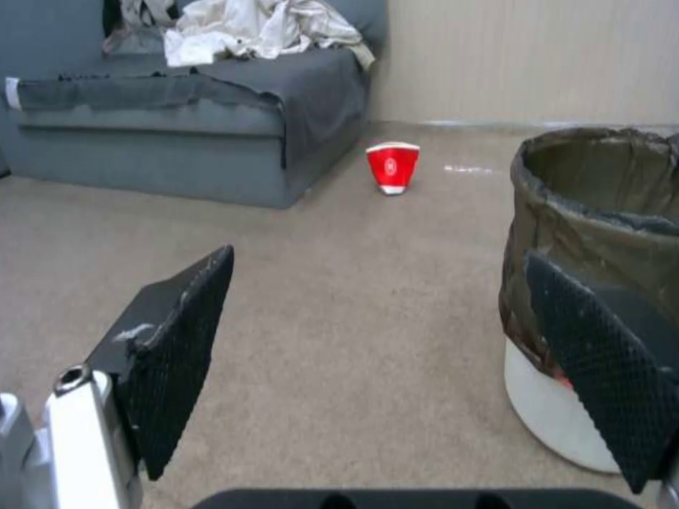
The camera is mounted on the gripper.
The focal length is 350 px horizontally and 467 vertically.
Which is nearest the camera out of the spot at pixel (254, 312) and the trash can at (597, 234)?
the trash can at (597, 234)
How far is the spot at pixel (192, 207) away from the trash can at (597, 234)?
97.6 cm
Tell me how far into the scene the spot at pixel (192, 207) sits, measured from the camera.
102.8 cm
Tell me the distance between the camera and the spot at pixel (450, 357).
53.3 cm
Compare the depth of the spot at pixel (625, 105) and the spot at pixel (447, 409); which is closer to the camera?
the spot at pixel (447, 409)
Is the spot at pixel (298, 326) farther from the camera than the spot at pixel (665, 50), or is it the other way around?
the spot at pixel (665, 50)
Tell me how far it is between the spot at pixel (450, 357) and the spot at pixel (625, 105).
128.4 cm
